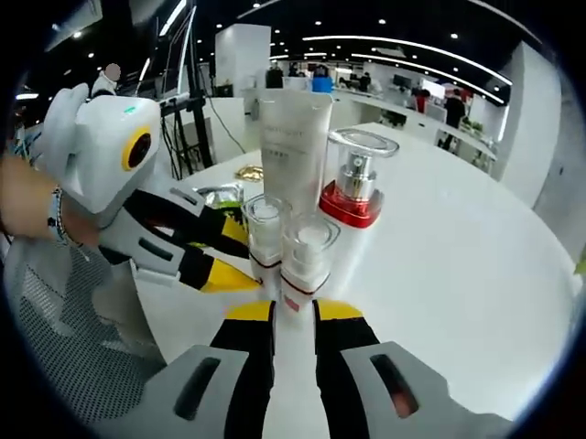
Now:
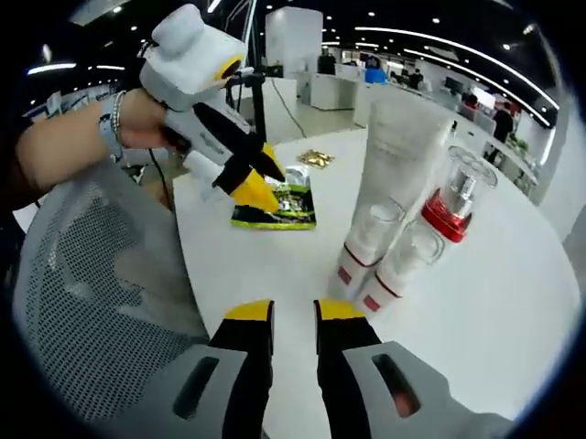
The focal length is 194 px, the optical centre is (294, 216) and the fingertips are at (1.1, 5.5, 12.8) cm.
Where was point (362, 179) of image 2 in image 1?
[263, 184]
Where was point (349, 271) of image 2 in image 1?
[261, 275]
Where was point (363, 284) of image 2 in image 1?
[278, 287]
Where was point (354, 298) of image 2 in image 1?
[280, 301]
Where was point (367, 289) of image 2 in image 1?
[283, 290]
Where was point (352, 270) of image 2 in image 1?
[262, 274]
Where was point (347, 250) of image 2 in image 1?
[252, 254]
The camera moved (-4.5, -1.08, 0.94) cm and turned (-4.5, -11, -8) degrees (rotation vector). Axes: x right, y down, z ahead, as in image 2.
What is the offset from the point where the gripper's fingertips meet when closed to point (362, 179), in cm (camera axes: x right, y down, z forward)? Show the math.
Match in image 1: (263, 184)
Lens distortion: small
Corrected for the turn = (263, 184) rotated by (4.5, 11, 8) degrees = (306, 167)
Parallax in x = 306 - 362 = -56 px
Pixels from centre = 306 - 294 = 12 px
Depth = (focal length * move right - pixels from centre * move ahead) / parallax = (194 * (-4.5) - 12 * 0.94) / (-56) = (-873 - 11.28) / (-56) = -884.28 / (-56) = 15.8 cm
Right of the camera ~ 5.8 cm
Down from the camera ~ -3.2 cm
From the fingertips = (right, down, depth) - fingertips = (5.8, -3.2, 15.8) - (1.1, 5.5, 12.8) = (4.7, -8.7, 3.0) cm
Would the fingertips close on that exact spot? no
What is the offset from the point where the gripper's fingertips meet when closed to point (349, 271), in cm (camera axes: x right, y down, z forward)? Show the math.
Match in image 1: (261, 275)
Lens distortion: too large to triangulate
Depth by eye ~ 14.4 cm
Right of the camera ~ 4.3 cm
Down from the camera ~ 4.3 cm
From the fingertips = (right, down, depth) - fingertips = (4.3, 4.3, 14.4) - (1.1, 5.5, 12.8) = (3.2, -1.2, 1.6) cm
Would the fingertips close on that exact spot? no
